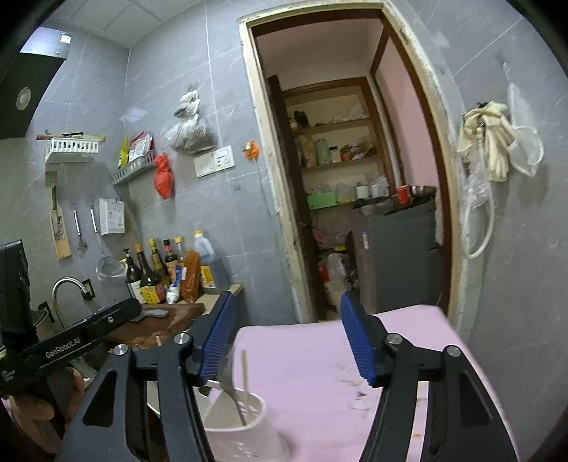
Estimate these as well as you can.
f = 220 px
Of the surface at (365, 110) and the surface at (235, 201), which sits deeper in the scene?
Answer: surface at (365, 110)
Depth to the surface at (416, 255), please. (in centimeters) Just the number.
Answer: 107.0
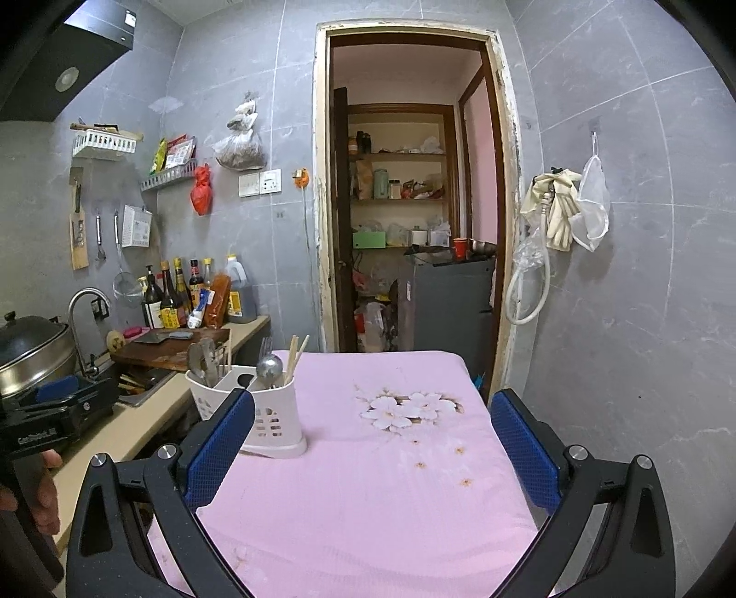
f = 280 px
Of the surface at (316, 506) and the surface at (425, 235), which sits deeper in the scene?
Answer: surface at (425, 235)
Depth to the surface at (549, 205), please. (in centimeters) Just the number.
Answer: 72.2
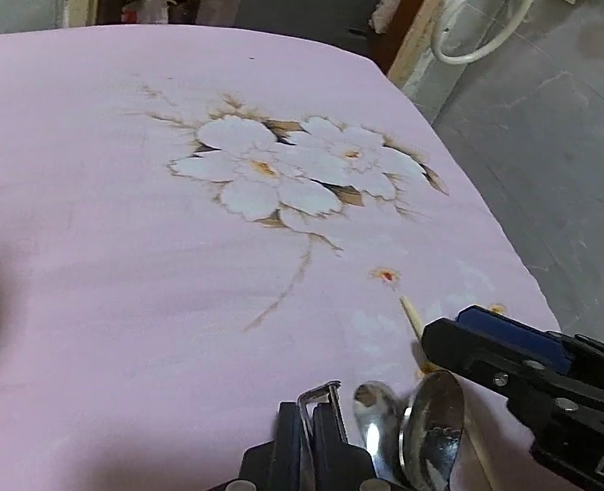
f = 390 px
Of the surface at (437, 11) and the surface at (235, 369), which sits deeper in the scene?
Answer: surface at (437, 11)
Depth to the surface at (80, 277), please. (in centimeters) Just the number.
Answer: 13.6
